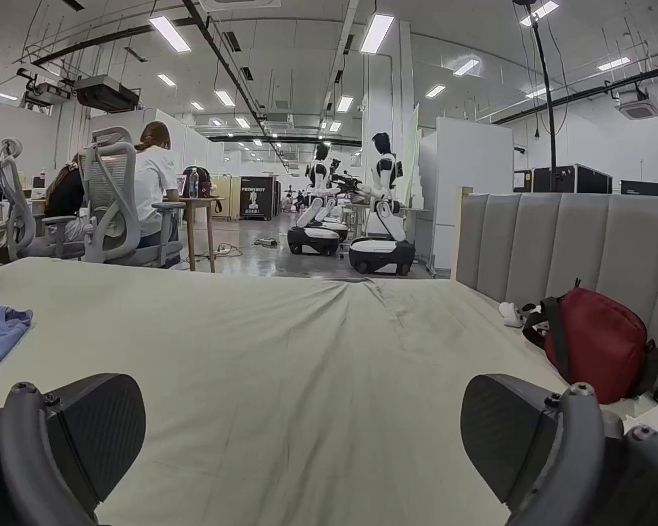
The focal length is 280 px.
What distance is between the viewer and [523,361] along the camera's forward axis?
18.95 inches

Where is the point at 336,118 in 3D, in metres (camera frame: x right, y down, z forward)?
(0.252, -3.874, 7.023)

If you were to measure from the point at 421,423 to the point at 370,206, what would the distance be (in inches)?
117.72

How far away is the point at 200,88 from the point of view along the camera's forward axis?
20.154ft

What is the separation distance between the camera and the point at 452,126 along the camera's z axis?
2.710 meters

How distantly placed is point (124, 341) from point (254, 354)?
265 mm

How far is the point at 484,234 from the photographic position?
893 millimetres

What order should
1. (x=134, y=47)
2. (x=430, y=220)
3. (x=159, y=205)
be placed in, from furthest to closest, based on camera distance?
(x=134, y=47) > (x=430, y=220) > (x=159, y=205)

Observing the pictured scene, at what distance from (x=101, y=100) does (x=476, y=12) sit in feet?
28.013

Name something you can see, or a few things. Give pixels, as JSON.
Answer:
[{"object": "grey headboard", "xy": [604, 246]}, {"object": "red bag", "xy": [589, 340]}]

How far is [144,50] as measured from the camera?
4.703m

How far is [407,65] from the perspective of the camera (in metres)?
5.102

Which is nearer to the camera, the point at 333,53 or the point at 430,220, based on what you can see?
the point at 430,220

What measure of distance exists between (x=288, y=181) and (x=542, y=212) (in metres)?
7.048

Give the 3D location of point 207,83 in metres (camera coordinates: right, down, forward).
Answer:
(-3.162, -4.698, 6.023)

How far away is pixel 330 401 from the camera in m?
0.391

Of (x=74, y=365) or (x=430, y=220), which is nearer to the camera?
(x=74, y=365)

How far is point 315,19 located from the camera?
463.1 centimetres
